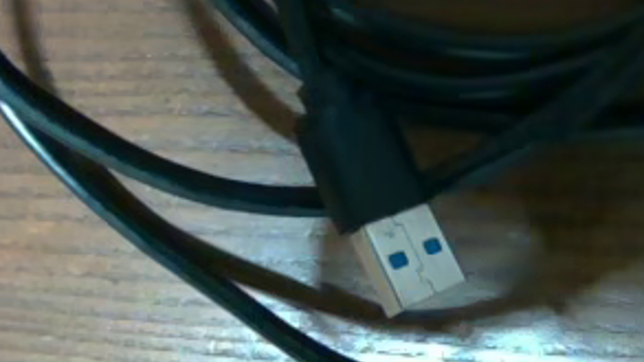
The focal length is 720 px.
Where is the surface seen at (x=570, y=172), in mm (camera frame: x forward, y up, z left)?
(112, 1, -40)

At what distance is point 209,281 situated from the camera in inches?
4.95

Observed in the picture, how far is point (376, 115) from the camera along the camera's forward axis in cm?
10.2

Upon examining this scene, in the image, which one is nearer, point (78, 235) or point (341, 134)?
point (341, 134)

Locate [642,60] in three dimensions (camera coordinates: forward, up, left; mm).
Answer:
(96, 17, -45)

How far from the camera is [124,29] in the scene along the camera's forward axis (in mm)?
127

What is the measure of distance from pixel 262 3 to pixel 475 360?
0.070m

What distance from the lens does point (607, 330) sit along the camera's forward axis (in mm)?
114

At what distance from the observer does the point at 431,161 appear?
0.381 feet

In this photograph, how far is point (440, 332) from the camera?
12.2 cm

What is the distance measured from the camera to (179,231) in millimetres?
131

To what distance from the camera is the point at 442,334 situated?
0.122 metres

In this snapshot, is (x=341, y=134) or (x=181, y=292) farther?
(x=181, y=292)

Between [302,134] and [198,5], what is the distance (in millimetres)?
35

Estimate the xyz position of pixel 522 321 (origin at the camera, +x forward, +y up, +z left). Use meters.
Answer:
(0.118, -0.024, -0.034)

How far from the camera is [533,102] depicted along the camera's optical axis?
0.349 ft

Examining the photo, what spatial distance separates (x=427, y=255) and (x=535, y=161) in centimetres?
2.8

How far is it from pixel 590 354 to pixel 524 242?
0.023 metres

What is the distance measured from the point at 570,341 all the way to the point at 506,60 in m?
0.048
